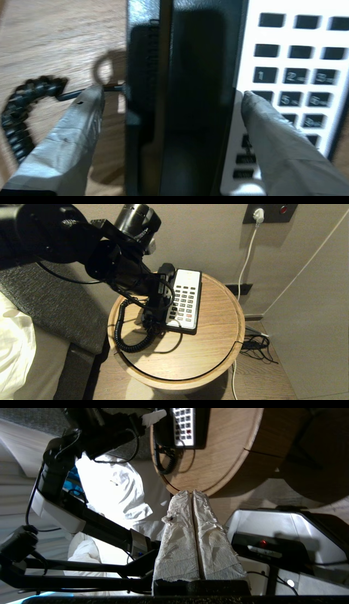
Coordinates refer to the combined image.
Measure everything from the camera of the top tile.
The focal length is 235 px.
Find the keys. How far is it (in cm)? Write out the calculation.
Position in the image: (303, 76)
Edges: (284, 75), (306, 76)
Size in pixels = sqrt((306 - 284)^2 + (76 - 75)^2) = 22 px
True size: about 1.5 cm
Distance = focal length * true size / size in pixels = 235 * 1.5 / 22 = 16.0 cm
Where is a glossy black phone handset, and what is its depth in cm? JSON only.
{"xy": [193, 101], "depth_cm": 11.9}
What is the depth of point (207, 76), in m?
0.117
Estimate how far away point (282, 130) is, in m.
0.077
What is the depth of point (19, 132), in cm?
18.2
